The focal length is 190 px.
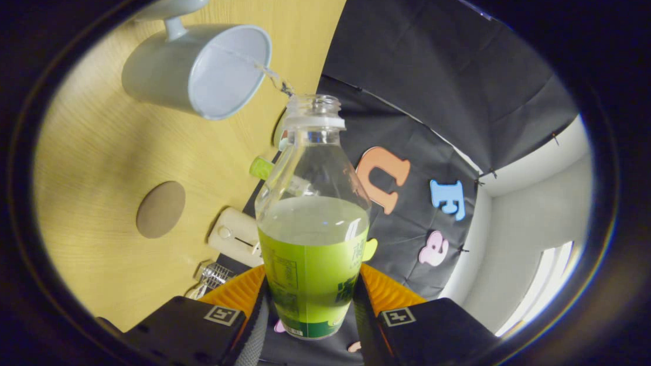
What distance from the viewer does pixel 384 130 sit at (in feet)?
2.991

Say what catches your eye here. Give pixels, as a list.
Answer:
- round brown coaster [160,209]
- handle [183,5]
- wooden table [99,149]

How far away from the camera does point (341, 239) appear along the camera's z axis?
0.081 metres

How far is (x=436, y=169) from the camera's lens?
1.023 meters

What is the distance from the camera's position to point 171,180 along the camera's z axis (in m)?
0.218

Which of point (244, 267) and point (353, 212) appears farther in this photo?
point (244, 267)

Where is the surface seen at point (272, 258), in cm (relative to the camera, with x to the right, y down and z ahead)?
(-2.7, 4.5, 8.7)

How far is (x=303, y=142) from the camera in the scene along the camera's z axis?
0.093 m

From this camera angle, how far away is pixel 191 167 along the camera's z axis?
25.7cm

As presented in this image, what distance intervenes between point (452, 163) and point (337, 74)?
38.90 inches

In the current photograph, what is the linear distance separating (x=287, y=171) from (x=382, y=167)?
86.0 centimetres

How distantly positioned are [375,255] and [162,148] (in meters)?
0.927

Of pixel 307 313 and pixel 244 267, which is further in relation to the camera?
pixel 244 267

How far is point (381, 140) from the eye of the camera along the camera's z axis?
90.4 cm

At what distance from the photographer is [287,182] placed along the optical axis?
0.086m

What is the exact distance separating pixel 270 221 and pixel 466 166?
61.51 inches

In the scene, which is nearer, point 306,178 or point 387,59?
point 306,178

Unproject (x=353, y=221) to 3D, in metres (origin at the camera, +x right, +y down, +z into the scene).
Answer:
(0.013, 0.020, 0.084)
